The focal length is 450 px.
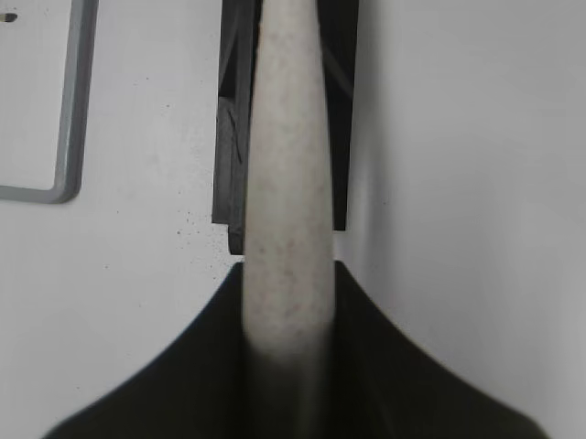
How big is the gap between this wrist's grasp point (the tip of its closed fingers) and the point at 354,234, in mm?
148

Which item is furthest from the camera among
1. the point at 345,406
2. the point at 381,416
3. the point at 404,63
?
the point at 404,63

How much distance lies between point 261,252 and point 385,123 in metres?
0.195

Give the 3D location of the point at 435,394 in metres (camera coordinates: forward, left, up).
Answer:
(0.064, -0.020, -0.027)

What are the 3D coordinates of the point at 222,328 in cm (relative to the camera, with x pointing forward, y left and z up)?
(8.5, 1.4, -2.4)

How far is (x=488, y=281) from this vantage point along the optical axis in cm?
26.4

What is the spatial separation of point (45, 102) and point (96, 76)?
0.032 m

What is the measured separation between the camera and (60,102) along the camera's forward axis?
0.850 ft

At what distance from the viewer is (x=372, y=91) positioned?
0.859ft

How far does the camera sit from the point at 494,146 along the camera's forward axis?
26.1 cm

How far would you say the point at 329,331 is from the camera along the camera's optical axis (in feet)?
0.287

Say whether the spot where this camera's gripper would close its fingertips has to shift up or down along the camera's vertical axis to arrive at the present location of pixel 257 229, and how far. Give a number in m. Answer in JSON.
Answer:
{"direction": "up", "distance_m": 0.020}

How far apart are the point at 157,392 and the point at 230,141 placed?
20.3 cm

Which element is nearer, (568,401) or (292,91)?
(292,91)

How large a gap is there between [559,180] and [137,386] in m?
0.265

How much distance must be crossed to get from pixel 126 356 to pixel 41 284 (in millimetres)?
66

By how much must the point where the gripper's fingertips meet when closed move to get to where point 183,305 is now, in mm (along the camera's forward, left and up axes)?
(146, 65, -36)

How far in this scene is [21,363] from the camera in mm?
270

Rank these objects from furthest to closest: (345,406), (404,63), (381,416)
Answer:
(404,63), (345,406), (381,416)

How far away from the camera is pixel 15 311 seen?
10.57 inches

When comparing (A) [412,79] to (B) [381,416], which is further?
(A) [412,79]

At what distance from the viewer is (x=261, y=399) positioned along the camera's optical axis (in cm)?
8.3

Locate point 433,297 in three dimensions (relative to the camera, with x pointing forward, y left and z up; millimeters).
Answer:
(265, -82, -56)

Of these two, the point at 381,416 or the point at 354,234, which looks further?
the point at 354,234

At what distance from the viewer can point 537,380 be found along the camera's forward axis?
266 mm

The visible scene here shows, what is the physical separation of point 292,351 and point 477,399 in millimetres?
32

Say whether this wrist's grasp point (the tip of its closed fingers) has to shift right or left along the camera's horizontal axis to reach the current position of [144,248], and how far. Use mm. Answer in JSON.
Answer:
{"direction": "left", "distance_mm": 88}
